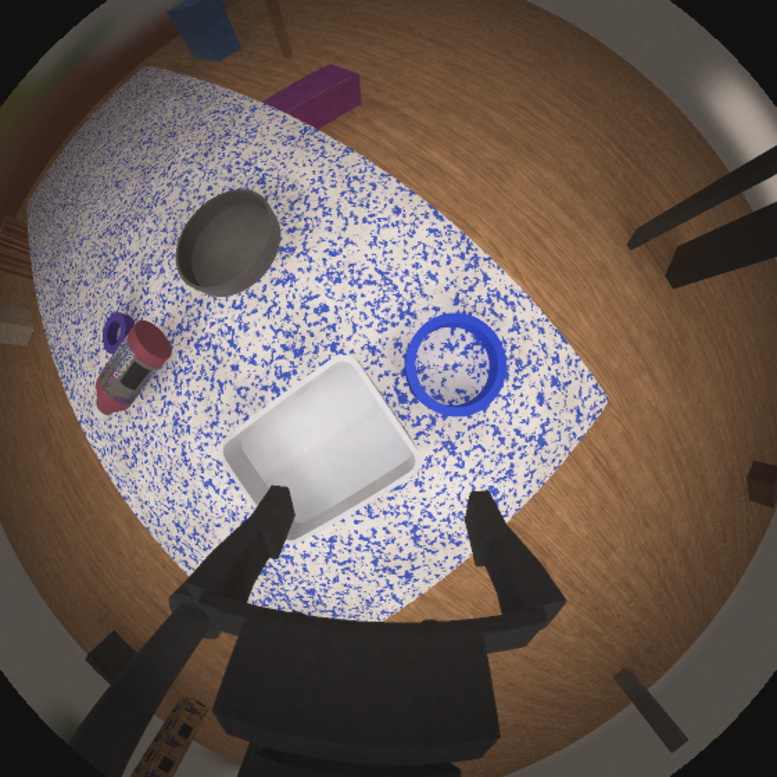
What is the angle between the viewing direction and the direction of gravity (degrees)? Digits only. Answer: 1
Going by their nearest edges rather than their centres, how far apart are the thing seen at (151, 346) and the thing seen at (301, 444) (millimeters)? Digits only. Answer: 116
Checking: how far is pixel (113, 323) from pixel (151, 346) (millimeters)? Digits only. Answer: 118
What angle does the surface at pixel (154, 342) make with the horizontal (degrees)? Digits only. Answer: 90
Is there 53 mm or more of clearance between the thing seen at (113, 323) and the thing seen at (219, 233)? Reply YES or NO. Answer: YES
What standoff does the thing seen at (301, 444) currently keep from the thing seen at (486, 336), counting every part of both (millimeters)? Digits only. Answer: 25
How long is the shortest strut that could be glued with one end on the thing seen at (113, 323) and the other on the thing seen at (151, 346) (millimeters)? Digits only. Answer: 16
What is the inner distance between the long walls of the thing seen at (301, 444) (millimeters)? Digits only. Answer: 108
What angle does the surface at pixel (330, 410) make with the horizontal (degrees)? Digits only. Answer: 0
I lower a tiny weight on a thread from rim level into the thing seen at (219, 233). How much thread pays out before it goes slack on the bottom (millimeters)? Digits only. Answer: 27
